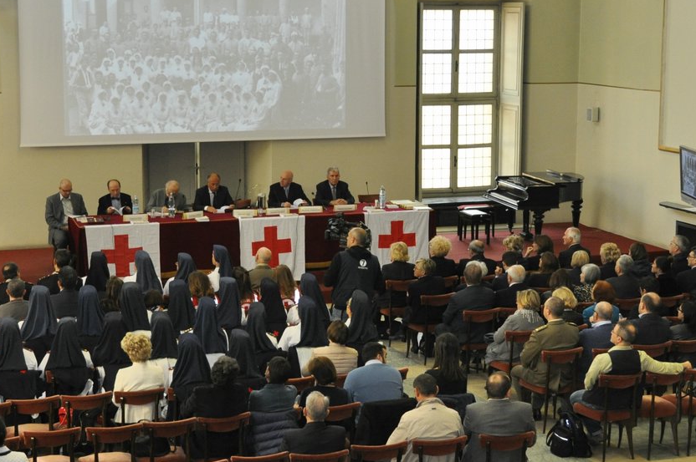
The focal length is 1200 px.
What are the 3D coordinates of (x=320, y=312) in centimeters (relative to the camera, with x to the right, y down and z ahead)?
(-23, 70, 1026)

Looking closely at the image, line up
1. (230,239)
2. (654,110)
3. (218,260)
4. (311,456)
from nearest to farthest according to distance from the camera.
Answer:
(311,456), (218,260), (230,239), (654,110)

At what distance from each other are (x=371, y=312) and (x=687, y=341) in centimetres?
262

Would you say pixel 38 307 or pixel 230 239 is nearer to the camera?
pixel 38 307

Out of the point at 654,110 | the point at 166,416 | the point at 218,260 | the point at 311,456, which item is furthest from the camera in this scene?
the point at 654,110

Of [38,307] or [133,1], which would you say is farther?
[133,1]

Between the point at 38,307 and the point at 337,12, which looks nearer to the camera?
the point at 38,307

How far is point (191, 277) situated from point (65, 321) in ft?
5.47

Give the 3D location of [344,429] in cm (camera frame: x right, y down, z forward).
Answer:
(-2, 121, 731)

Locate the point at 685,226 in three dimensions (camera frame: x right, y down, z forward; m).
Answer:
(4.36, -0.05, 15.61)

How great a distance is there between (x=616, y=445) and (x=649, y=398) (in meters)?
0.48

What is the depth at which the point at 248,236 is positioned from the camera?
13557 mm

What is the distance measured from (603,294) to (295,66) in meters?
7.64

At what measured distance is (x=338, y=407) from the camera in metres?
7.76

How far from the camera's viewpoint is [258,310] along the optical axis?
9291mm

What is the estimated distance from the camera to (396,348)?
471 inches

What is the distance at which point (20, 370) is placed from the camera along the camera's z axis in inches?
337

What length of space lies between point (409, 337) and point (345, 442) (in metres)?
4.61

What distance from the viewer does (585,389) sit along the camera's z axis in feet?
29.2

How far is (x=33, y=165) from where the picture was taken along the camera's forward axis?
15737mm

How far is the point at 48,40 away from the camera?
1547 cm

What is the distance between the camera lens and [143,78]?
52.3ft

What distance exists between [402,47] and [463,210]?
265cm
